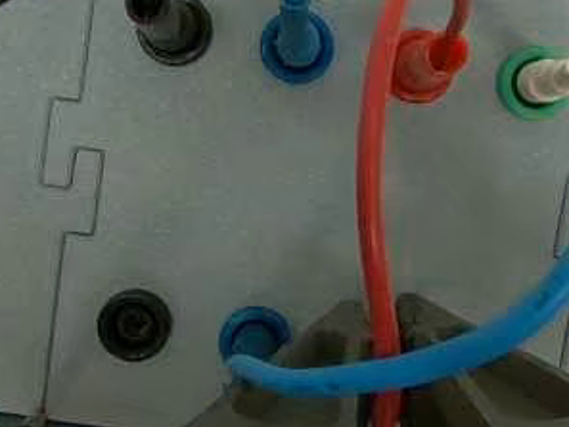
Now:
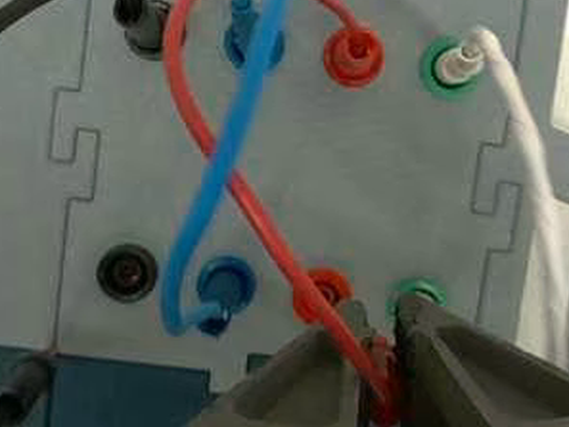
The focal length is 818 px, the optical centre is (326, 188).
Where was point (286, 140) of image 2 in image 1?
[332, 167]
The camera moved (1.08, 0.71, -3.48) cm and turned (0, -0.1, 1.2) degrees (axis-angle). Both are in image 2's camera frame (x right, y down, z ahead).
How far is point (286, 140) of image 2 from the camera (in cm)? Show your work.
Same point in image 1: (332, 167)
Lens distortion: small
Without the rotation = (332, 167) rotated by (0, 0.1, -1.2) degrees = (333, 167)
Shift in x = 333 - 286 = 47 px
Pixels from centre = 333 - 326 = 7 px
Depth = (focal length · move right - pixels from centre · move ahead) / shift = (818 · 1.08 - 7 · (-3.48)) / 47 = (883.44 - (-24.36)) / 47 = 907.8 / 47 = 19.3 cm
